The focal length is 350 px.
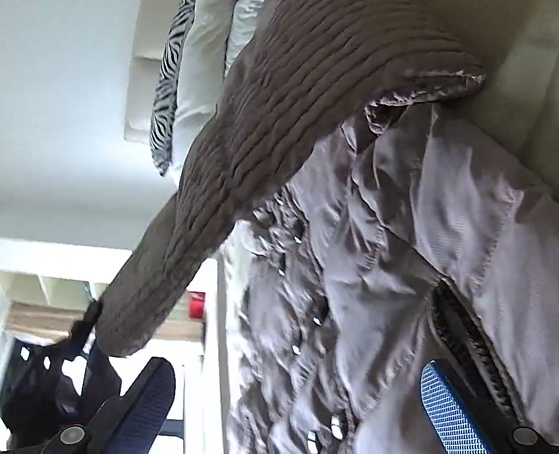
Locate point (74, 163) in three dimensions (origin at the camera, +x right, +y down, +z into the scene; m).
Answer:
(-1.373, -0.457, 2.052)

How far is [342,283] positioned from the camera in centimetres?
27.2

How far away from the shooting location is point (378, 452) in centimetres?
18.0

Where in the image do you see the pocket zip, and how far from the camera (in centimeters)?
(468, 340), 13.9 centimeters

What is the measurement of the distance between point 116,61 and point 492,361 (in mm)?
2116

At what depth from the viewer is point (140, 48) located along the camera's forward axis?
1.585 m

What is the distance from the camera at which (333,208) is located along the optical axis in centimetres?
31.5

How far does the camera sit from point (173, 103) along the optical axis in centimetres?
98.0

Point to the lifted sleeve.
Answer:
(284, 117)

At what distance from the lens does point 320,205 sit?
13.99 inches

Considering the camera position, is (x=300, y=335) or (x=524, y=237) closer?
(x=524, y=237)

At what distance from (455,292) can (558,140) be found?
0.089 metres

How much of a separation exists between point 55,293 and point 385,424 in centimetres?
289.2

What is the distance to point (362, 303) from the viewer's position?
23.8 centimetres

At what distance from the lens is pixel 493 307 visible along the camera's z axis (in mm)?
127

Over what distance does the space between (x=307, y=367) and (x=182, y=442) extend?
90.41 inches

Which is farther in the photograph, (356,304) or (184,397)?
(184,397)

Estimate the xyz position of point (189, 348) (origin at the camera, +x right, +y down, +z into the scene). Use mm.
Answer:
(-673, 883, 2422)

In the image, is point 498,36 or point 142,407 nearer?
point 142,407
